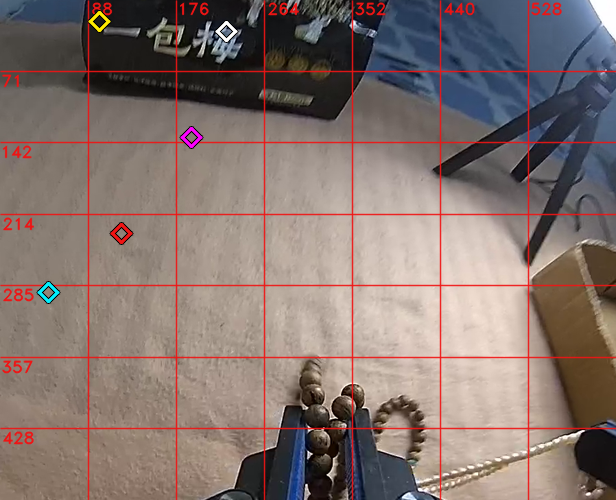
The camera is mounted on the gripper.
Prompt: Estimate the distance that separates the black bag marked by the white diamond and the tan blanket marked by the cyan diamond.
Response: 23.2 cm

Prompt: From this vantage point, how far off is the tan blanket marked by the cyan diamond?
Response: 20.0 cm

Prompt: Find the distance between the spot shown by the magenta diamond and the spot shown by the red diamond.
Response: 10.6 cm

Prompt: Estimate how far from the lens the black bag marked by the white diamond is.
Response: 30.1 cm

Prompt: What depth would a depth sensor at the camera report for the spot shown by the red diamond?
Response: 23.9 cm

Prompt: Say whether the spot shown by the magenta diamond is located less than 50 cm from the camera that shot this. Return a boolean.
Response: true

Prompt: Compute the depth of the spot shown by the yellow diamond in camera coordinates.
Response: 26.3 cm

